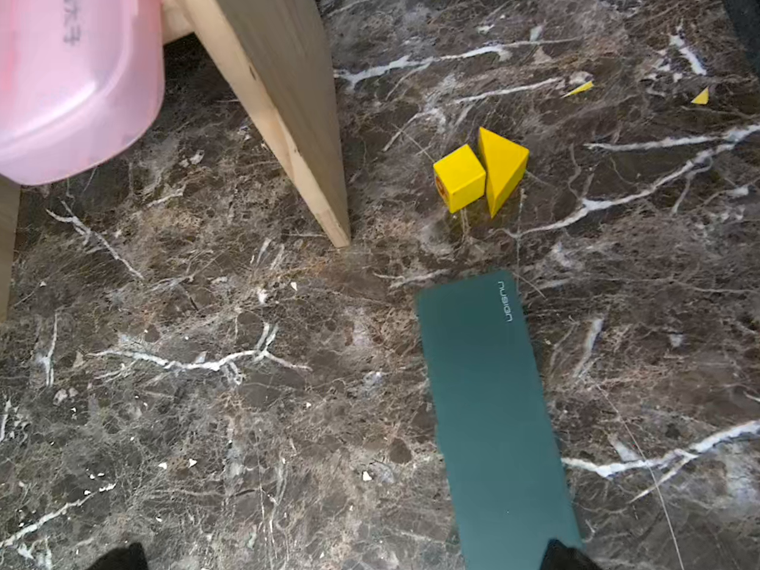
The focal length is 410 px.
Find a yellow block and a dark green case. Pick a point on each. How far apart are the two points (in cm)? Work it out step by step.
Yellow block: at (459, 171), depth ≈ 30.4 cm
Dark green case: at (496, 437), depth ≈ 26.3 cm
Offset in the image plane ≈ 17.4 cm
Depth offset = 30.4 - 26.3 = 4.1 cm
Distance = sqrt(offset in the image plane^2 + depth offset^2) = sqrt(17.4^2 + 4.1^2) = 17.9 cm
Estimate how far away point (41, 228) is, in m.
0.459
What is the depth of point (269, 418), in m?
0.333
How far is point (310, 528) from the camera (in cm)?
30.4
